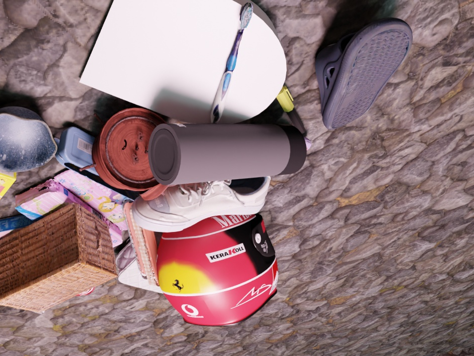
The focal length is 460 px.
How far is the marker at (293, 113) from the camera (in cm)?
76.7
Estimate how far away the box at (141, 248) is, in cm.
87.8
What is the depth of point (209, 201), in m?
0.71
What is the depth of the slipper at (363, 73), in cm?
69.3
